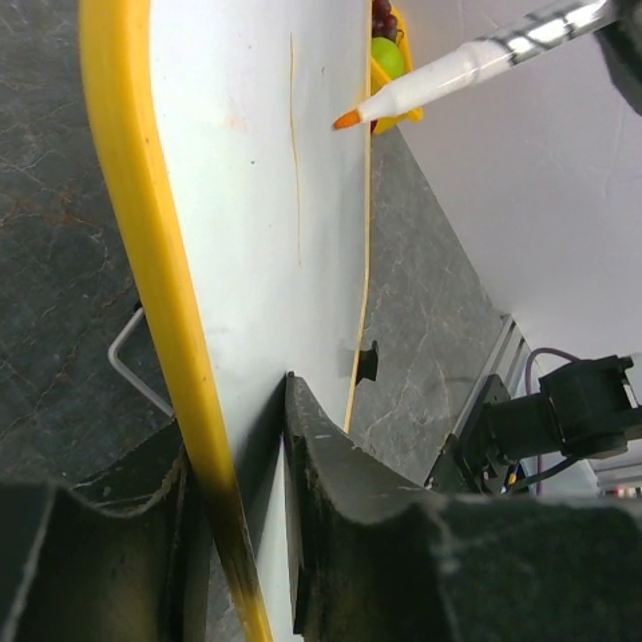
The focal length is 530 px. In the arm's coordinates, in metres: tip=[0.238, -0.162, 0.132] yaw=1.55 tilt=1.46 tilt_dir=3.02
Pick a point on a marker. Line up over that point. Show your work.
Marker: pixel (549, 27)
Where the gripper would land: (247, 390)
Error right in the picture ≈ 0.008 m
Error up in the picture ≈ 0.062 m
Picture right, in the arm's axes = (cos(yaw), sin(yaw)) = (cos(1.55), sin(1.55)) = (0.021, 1.000)
Picture up, in the arm's axes = (-sin(yaw), cos(yaw)) = (-1.000, 0.021)
Move = error right × picture right + error up × picture up = 0.008 × (0.021, 1.000) + 0.062 × (-1.000, 0.021) = (-0.062, 0.009) m
Target = tip + move = (0.238, -0.162) + (-0.062, 0.009) = (0.176, -0.153) m
Distance to move = √((-0.062)² + 0.009²) = 0.063 m
Already lined up (within 0.02 m)? 0.063 ≥ 0.02, so no
